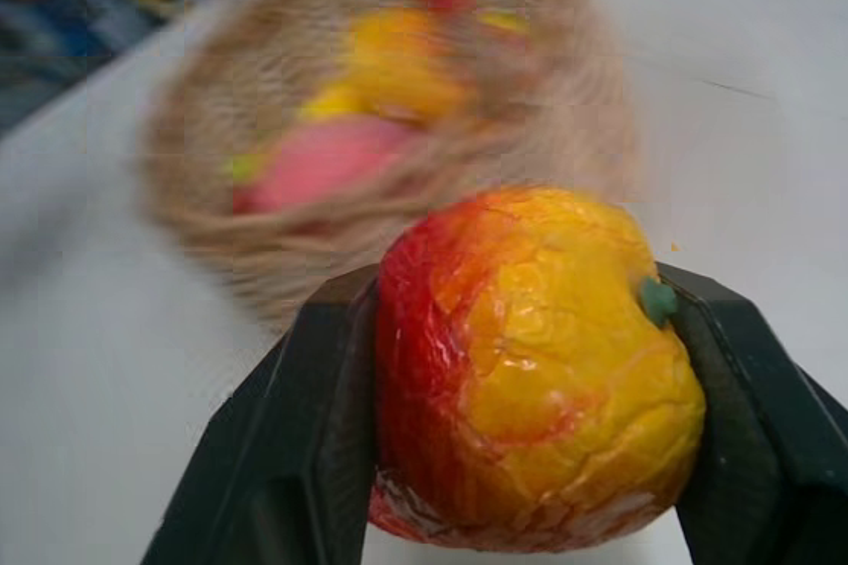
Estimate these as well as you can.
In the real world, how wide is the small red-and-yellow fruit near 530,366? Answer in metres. Looks like 0.039 m.
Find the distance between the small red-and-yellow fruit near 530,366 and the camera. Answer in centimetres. The depth is 6.5 cm.
